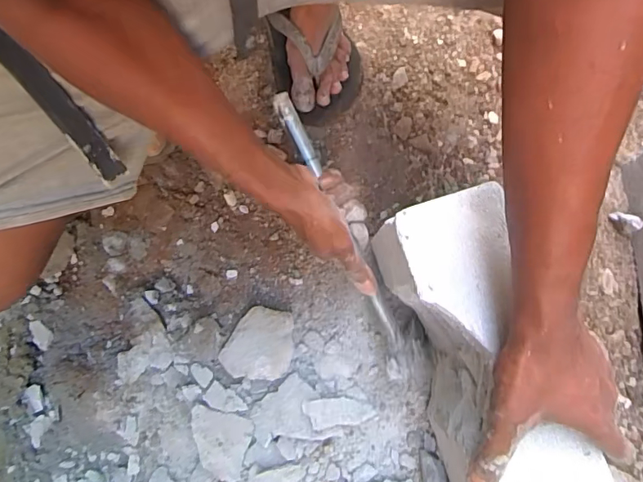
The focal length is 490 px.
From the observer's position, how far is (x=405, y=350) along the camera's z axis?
1.746 feet

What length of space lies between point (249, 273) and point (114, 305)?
17.8 cm

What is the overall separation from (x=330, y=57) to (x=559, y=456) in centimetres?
48.7

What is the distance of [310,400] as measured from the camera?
0.563m

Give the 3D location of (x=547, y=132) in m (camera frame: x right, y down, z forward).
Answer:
(0.127, -0.061, 0.283)

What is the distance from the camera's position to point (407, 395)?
0.585 metres

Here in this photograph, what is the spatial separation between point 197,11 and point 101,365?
424 mm

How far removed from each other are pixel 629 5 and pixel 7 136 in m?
0.397

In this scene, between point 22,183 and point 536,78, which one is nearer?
point 536,78

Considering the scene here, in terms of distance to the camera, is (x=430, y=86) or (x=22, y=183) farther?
(x=430, y=86)

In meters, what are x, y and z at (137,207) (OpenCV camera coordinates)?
(-0.252, -0.046, 0.663)

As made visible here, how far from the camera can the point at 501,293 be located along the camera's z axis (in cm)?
41.2

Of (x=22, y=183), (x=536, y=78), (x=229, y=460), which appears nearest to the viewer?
(x=536, y=78)

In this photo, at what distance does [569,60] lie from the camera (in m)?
0.258

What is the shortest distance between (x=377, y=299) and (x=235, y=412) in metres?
0.219

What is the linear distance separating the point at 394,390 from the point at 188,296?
11.17 inches

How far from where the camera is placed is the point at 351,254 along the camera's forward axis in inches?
19.47

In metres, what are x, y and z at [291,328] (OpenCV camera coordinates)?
(-0.037, 0.106, 0.591)

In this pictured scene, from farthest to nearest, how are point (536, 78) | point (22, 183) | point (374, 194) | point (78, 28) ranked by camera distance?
1. point (374, 194)
2. point (22, 183)
3. point (78, 28)
4. point (536, 78)

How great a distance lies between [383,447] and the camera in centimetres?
58.2

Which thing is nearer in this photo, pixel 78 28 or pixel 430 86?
pixel 78 28

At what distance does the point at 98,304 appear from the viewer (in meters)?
0.626

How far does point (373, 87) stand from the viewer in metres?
0.651
